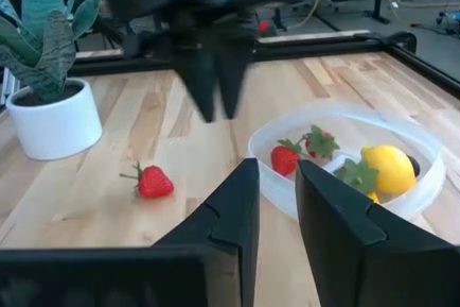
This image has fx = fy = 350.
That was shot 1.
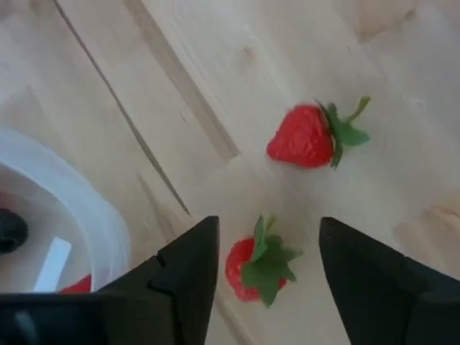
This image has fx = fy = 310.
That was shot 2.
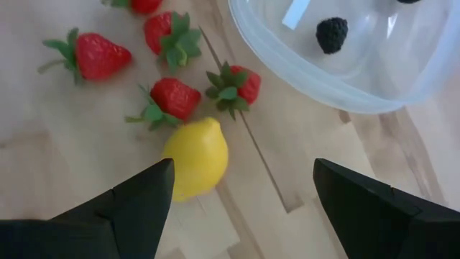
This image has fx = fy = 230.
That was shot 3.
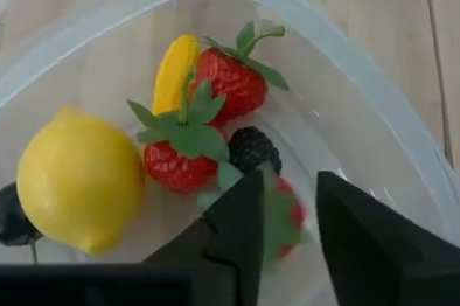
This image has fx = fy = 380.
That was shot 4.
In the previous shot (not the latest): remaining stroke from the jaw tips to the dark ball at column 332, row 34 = 0.097 m
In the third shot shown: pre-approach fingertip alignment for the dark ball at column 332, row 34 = right by 0.068 m, up by 0.061 m
